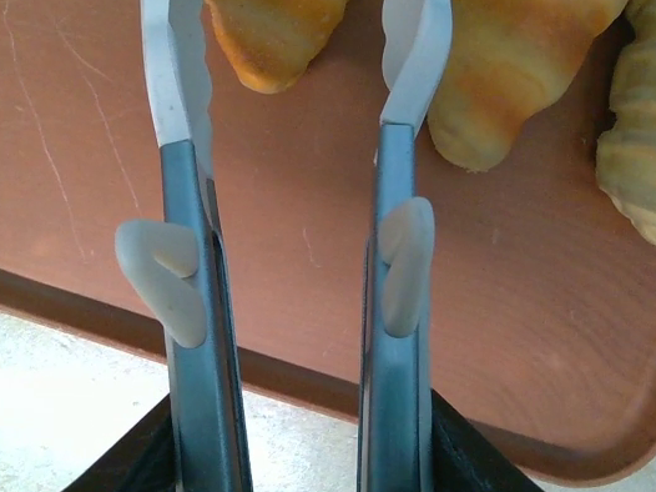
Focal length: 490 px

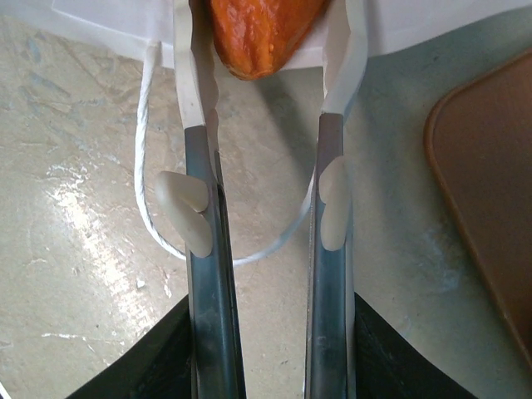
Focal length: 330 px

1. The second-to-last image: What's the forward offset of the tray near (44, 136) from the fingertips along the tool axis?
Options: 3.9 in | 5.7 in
3.9 in
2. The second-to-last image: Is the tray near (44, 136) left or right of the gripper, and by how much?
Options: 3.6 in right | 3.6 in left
3.6 in left
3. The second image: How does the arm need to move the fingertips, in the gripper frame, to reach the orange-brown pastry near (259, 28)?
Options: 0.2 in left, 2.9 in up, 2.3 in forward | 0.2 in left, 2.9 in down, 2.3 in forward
0.2 in left, 2.9 in up, 2.3 in forward
